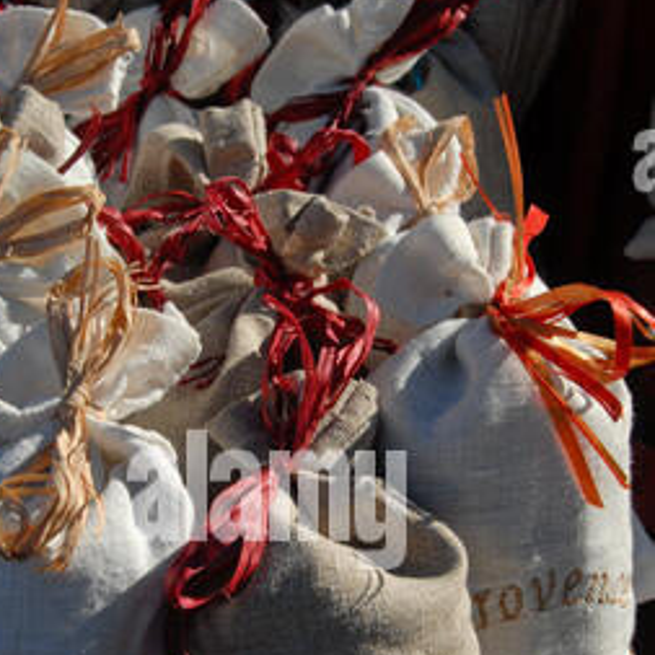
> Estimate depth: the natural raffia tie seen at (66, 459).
0.368 m
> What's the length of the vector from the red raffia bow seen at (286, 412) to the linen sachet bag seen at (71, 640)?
0.068 m
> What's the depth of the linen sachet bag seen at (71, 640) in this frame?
0.369 m
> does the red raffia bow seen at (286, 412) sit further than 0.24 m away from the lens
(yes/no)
Yes
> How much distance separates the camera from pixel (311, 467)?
0.386 m
